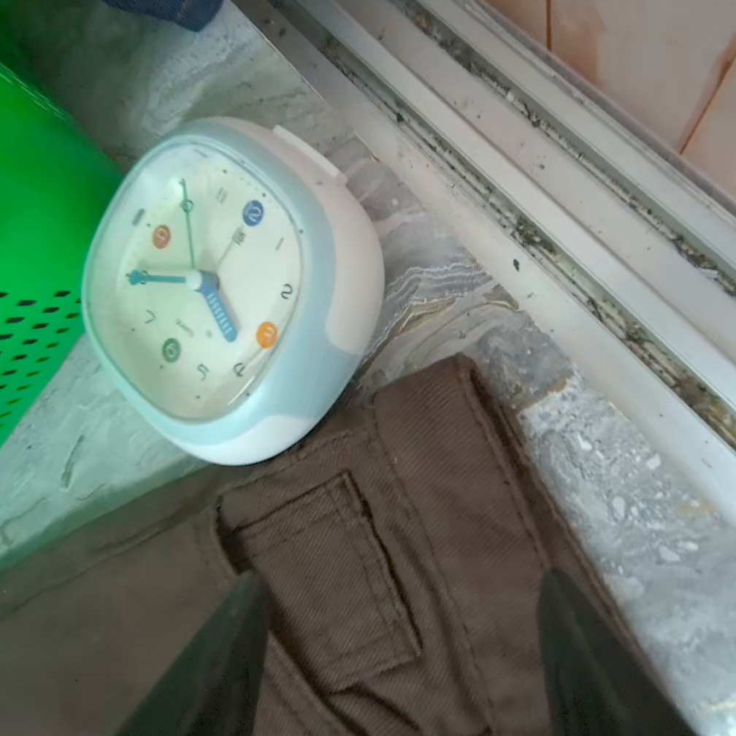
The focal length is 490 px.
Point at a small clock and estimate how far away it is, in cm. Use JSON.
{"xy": [235, 260], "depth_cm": 15.7}
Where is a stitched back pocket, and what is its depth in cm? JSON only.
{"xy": [312, 549], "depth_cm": 16.1}
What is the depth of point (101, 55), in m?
0.221
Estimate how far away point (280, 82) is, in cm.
19.1
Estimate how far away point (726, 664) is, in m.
0.132
